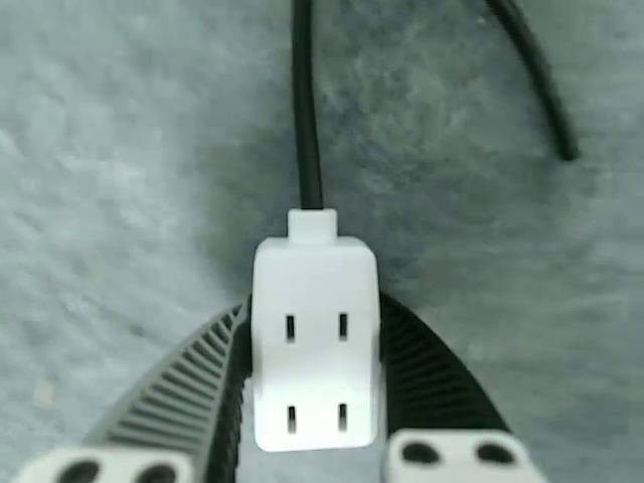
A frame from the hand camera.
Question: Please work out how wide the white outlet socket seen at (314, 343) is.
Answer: 2.7 cm.

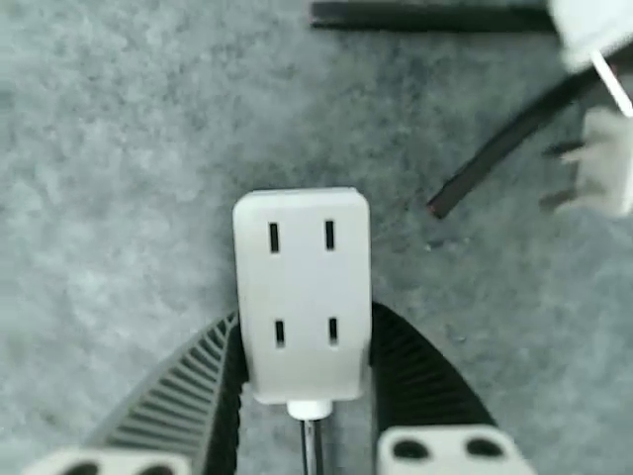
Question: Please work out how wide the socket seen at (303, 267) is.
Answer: 2.8 cm.

